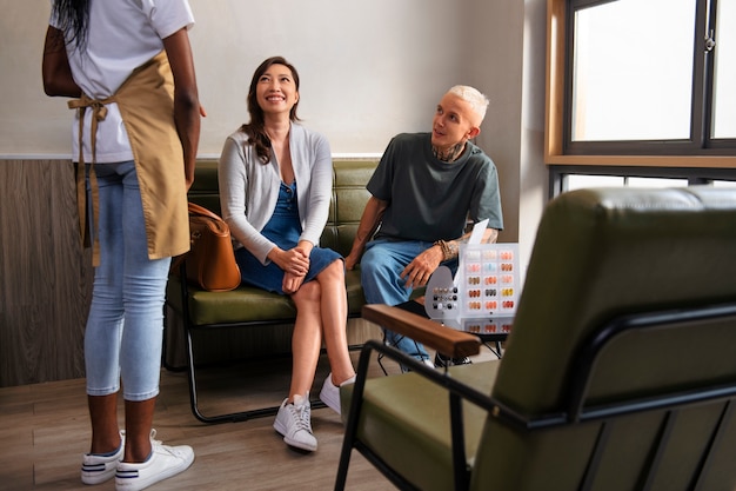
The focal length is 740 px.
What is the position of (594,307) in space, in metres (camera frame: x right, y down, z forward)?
(0.34, 0.09, 1.12)

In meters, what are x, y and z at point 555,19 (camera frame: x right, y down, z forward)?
(0.95, -1.14, 3.74)

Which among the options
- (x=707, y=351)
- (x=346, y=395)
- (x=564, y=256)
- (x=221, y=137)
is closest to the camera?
(x=564, y=256)

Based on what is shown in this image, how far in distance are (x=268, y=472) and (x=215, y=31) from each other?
2136mm

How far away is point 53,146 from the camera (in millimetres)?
3248

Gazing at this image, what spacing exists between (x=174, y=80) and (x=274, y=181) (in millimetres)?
1014

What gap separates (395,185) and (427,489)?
6.54 feet

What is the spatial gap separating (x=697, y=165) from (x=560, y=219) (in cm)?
216

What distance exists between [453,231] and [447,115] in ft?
1.64

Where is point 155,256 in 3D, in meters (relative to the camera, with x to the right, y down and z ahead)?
(-0.60, 0.03, 2.09)

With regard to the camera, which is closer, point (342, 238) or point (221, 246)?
point (221, 246)

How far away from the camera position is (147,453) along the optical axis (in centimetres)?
224

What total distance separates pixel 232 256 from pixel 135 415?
0.83 meters

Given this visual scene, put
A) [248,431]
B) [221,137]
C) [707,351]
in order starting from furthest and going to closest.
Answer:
[221,137] > [248,431] > [707,351]

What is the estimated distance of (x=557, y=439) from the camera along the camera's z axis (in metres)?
1.22

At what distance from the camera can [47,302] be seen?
10.6 feet

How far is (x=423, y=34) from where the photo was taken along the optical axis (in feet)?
13.2

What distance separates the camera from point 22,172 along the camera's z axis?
317 cm

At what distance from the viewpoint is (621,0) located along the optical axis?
348cm

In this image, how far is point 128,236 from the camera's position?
211cm

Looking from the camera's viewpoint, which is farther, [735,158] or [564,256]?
[735,158]

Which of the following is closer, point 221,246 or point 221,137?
point 221,246

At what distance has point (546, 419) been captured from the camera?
1154 mm
